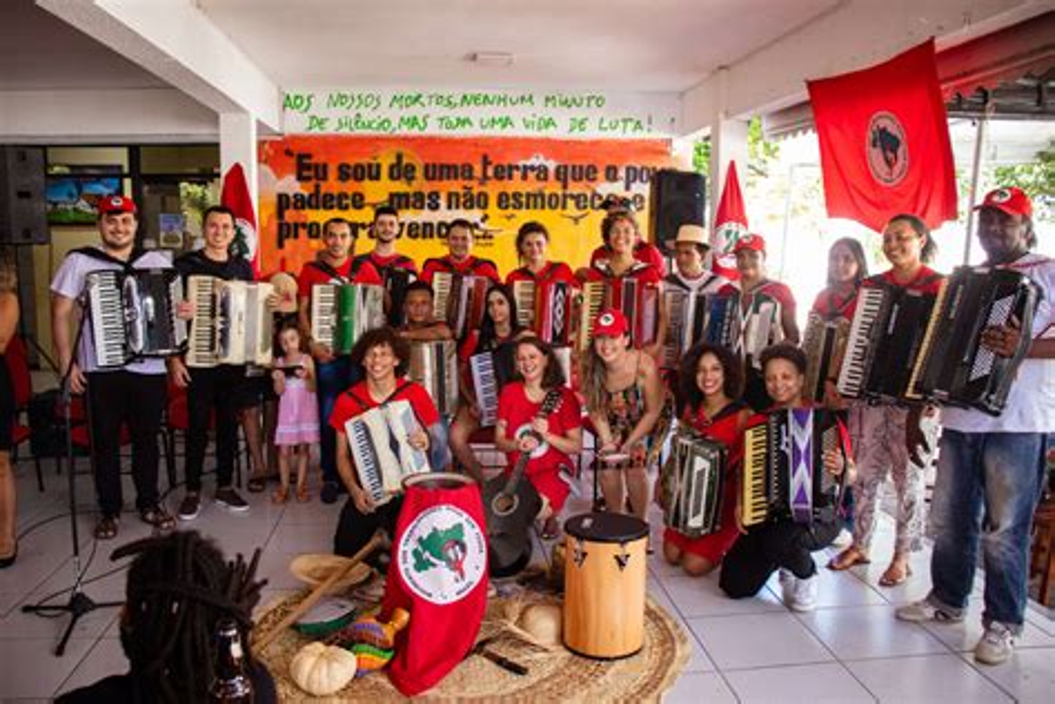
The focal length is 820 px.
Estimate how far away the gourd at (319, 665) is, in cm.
264.6
